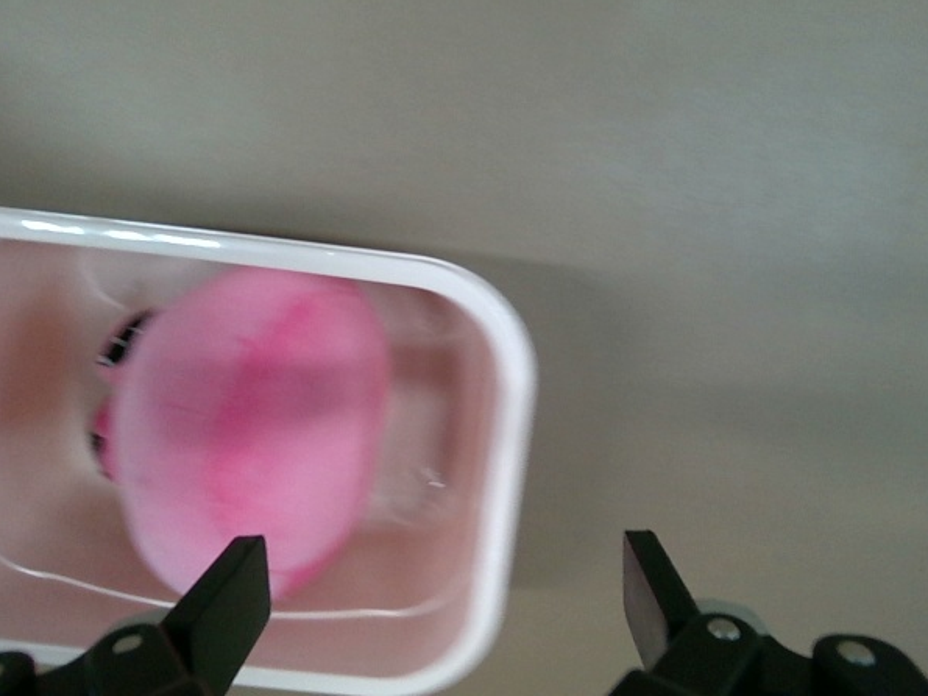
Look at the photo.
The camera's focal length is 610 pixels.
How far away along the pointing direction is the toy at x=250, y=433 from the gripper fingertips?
12.2 centimeters
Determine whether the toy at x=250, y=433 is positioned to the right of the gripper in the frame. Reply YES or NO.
NO
